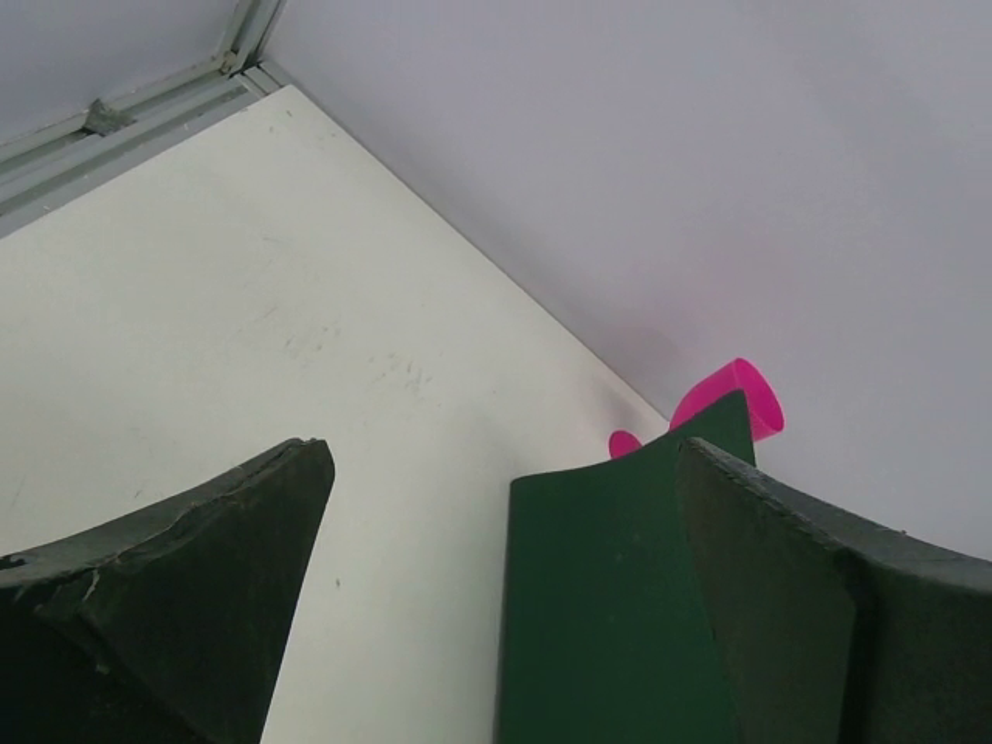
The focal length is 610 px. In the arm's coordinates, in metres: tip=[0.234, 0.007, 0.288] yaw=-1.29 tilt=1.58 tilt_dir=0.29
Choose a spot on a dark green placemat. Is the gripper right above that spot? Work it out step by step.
Dark green placemat: at (611, 662)
Going straight down, the gripper lands at: (158, 673)
Error right in the image ≈ 0.221 m
Error up in the image ≈ 0.025 m
Image right, in the arm's axes = (cos(yaw), sin(yaw)) = (cos(-1.29), sin(-1.29)) = (0.277, -0.961)
Image up, in the arm's axes = (-sin(yaw), cos(yaw)) = (0.961, 0.277)
Move = error right × image right + error up × image up = 0.221 × (0.277, -0.961) + 0.025 × (0.961, 0.277) = (0.085, -0.205) m
Goal = tip + move = (0.234, 0.007) + (0.085, -0.205) = (0.319, -0.198) m
Length of the move = √(0.085² + (-0.205)²) = 0.222 m
Lined up (within 0.02 m)? 0.222 ≥ 0.02, so no
